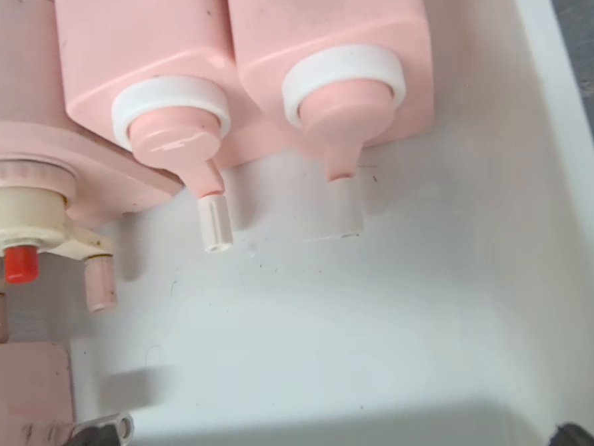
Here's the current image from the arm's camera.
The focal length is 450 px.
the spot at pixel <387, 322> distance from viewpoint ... 16.9 centimeters.
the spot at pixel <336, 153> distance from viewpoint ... 14.4 centimeters.
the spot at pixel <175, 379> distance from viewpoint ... 19.3 centimeters.
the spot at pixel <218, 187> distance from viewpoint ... 17.1 centimeters.
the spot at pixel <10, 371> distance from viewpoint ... 17.6 centimeters.
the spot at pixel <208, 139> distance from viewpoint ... 13.7 centimeters.
